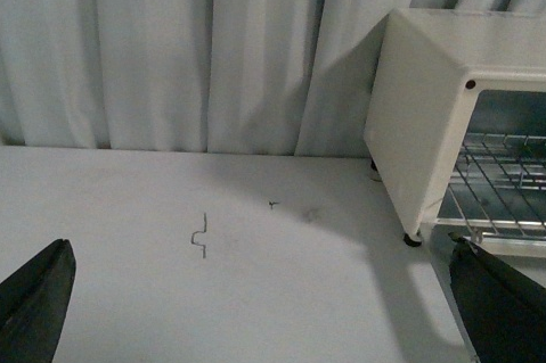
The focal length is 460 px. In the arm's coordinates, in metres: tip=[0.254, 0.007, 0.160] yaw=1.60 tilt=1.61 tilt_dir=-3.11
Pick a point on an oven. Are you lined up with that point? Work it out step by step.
Oven: at (417, 107)
Where the gripper would land if lowered straight down: below the image
Gap right in the image ≈ 0.190 m
Gap up in the image ≈ 0.314 m
Image right, in the arm's axes = (cos(yaw), sin(yaw)) = (cos(1.60), sin(1.60)) = (-0.029, 1.000)
Image up, in the arm's axes = (-sin(yaw), cos(yaw)) = (-1.000, -0.029)
Move = gap right × image right + gap up × image up = 0.190 × (-0.029, 1.000) + 0.314 × (-1.000, -0.029) = (-0.320, 0.181) m
Goal = tip + move = (0.254, 0.007) + (-0.320, 0.181) = (-0.066, 0.188) m
Distance to move = √((-0.320)² + 0.181²) = 0.368 m
Lined up (within 0.02 m)? 0.368 ≥ 0.02, so no
